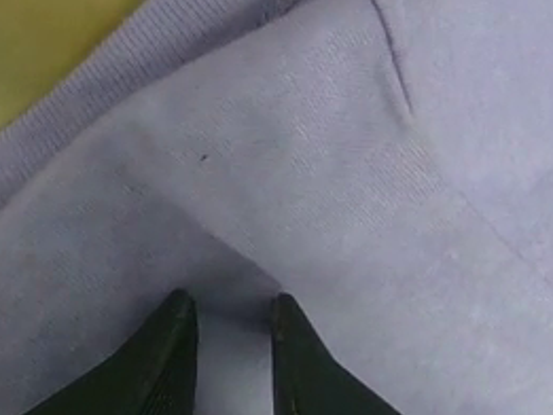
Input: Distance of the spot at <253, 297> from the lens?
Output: roughly 0.160 m
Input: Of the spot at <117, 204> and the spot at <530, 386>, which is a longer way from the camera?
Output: the spot at <530, 386>
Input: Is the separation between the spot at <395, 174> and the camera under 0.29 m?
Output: yes
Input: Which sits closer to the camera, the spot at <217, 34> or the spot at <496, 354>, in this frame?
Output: the spot at <217, 34>
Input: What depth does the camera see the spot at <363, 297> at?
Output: roughly 0.165 m
